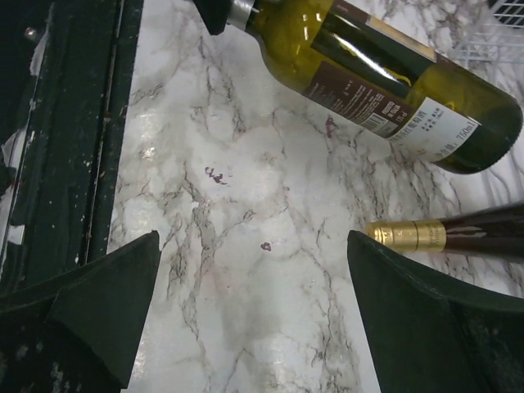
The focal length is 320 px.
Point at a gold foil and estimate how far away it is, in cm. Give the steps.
Pixel: (424, 235)
Edges: (405, 221), (405, 250)
Apparent span = 250 - 221 = 29 px
True span ≈ 2.6 cm
Depth = focal length × true span / apparent span = 320 × 2.6 / 29 = 28.7 cm
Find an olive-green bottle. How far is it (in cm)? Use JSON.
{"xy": [332, 52], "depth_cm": 22.6}
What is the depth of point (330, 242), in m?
0.305
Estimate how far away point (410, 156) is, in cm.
34.5
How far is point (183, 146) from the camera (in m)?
0.314
